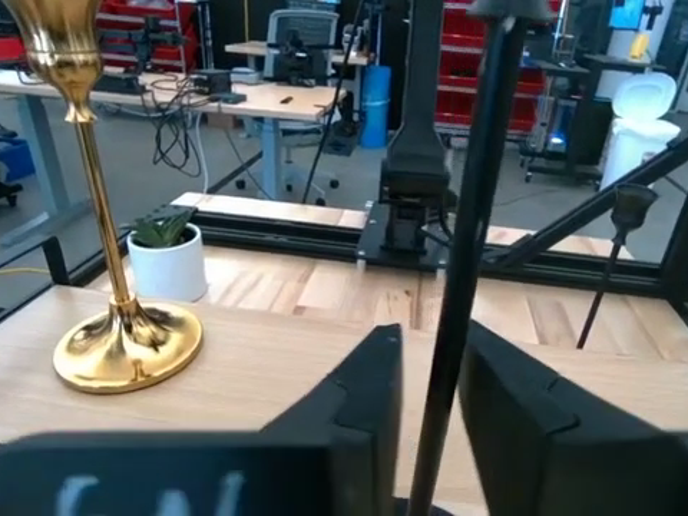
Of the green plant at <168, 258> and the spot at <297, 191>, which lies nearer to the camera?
green plant at <168, 258>
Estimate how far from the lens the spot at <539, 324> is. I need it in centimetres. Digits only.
52.2
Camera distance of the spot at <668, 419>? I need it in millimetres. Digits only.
208
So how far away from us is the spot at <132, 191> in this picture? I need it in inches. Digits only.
122.0
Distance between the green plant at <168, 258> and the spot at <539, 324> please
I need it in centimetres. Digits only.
41.9
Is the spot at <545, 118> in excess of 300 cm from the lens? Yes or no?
Yes.
